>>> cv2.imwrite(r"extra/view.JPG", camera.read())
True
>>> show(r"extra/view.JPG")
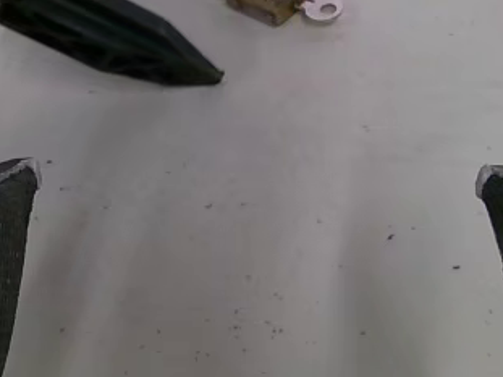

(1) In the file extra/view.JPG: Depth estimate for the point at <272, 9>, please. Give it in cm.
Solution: About 21.4cm.
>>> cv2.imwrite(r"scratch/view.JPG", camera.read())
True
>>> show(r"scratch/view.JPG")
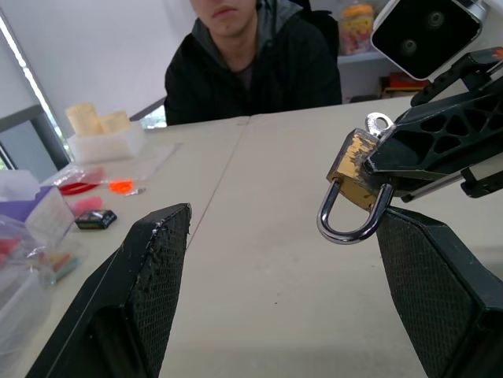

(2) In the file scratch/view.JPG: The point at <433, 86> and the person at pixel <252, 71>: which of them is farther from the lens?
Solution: The person at pixel <252, 71>.
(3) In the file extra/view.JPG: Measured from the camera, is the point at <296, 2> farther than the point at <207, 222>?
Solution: Yes.
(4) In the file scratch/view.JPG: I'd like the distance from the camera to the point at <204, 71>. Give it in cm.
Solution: About 80.4cm.
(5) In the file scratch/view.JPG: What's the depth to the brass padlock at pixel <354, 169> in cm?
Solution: About 10.1cm.
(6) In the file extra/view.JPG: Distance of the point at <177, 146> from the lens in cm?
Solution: About 19.3cm.
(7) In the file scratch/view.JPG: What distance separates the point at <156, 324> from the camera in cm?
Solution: About 6.9cm.
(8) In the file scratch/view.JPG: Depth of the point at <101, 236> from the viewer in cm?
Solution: About 38.2cm.
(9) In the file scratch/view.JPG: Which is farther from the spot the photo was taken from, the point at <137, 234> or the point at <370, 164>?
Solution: The point at <370, 164>.
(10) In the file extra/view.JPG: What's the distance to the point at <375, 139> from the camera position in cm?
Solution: About 18.8cm.
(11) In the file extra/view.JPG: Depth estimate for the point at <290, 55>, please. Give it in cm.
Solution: About 20.8cm.
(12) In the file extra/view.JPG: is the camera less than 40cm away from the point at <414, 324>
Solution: Yes.
